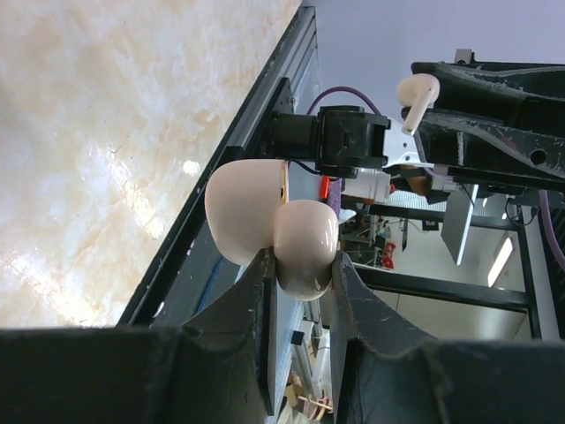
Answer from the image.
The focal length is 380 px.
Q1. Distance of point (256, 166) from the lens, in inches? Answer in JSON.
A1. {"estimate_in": 5.4}

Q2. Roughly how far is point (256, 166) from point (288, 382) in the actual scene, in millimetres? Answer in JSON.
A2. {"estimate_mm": 869}

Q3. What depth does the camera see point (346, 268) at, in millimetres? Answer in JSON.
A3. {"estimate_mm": 119}

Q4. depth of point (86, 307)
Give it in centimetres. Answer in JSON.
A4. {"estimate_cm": 24.4}

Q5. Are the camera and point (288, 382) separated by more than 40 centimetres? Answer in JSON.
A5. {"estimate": true}

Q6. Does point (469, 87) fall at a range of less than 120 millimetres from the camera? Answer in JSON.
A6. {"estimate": false}

